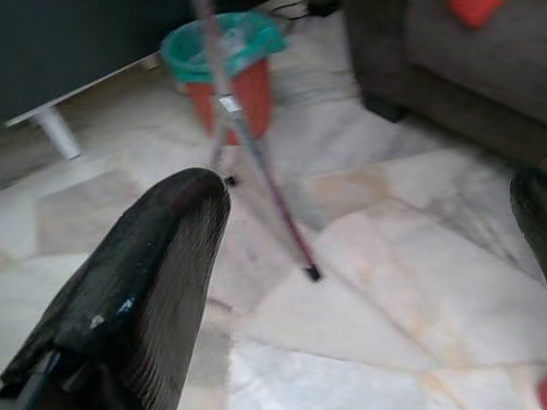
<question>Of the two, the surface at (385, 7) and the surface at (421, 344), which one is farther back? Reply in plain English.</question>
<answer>The surface at (385, 7), by depth.</answer>
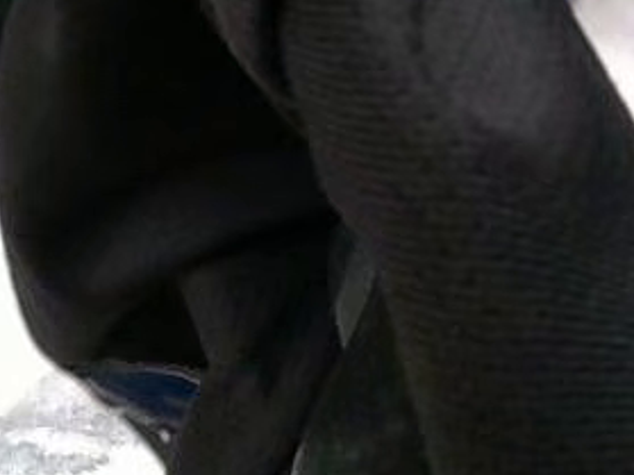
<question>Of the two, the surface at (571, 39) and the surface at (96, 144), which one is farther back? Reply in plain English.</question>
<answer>The surface at (96, 144), by depth.</answer>
